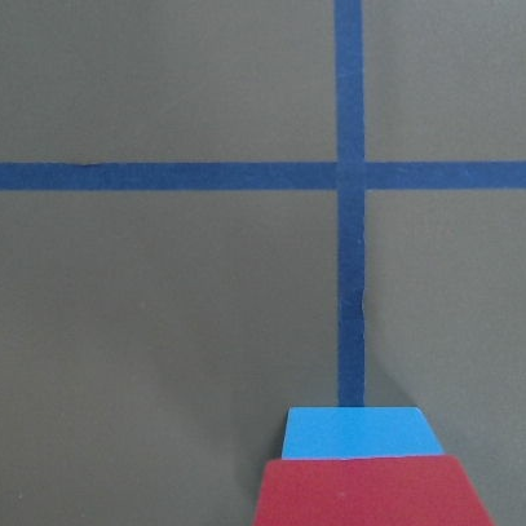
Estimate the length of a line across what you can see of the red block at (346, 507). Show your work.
Physical size ≈ 5.2 cm
Endpoints: (257, 507), (483, 507)
Apparent size = 483 - 257 = 226 px
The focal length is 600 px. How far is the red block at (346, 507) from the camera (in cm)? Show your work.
Depth = focal length × physical size / apparent size = 600 × 5.2 / 226 = 13.8 cm
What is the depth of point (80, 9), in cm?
21.4
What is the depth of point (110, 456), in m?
0.223
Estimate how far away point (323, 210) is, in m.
0.218
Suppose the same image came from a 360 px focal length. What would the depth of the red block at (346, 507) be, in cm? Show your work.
Depth = focal length × physical size / apparent size = 360 × 5.2 / 226 = 8.3 cm
